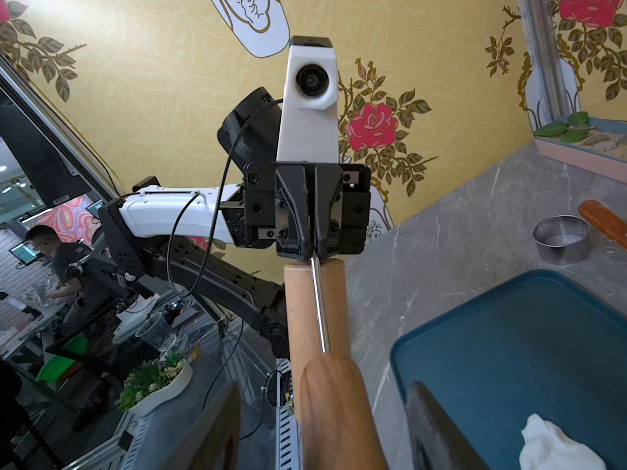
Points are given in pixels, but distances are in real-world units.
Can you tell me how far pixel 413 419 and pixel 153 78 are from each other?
0.733m

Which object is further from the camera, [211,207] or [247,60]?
[247,60]

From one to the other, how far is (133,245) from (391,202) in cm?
59.6

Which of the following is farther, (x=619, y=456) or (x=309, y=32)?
(x=309, y=32)

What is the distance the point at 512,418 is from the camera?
1.081ft

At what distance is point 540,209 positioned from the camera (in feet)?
1.798

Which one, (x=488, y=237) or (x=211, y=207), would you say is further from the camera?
(x=488, y=237)

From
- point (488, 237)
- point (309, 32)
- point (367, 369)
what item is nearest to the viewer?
point (367, 369)

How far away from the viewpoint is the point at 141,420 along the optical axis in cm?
67.7

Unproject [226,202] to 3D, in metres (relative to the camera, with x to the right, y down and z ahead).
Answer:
(-0.099, -0.035, 0.345)

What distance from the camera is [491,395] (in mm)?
357

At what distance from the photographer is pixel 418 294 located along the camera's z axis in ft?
1.788

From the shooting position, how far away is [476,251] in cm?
55.4

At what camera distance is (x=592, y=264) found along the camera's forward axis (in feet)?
1.378

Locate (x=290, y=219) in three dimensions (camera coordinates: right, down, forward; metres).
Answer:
(-0.016, -0.010, 0.208)

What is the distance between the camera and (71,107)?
0.623 m

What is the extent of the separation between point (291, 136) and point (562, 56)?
811 millimetres

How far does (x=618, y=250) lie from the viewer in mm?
416

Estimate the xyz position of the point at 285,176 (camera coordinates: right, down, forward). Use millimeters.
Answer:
(-19, -37, 202)

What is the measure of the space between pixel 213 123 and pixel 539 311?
68.1 cm

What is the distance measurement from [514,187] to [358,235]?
575mm

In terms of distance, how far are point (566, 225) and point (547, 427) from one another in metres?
0.314

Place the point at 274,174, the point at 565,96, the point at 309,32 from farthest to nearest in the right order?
the point at 565,96 > the point at 309,32 > the point at 274,174
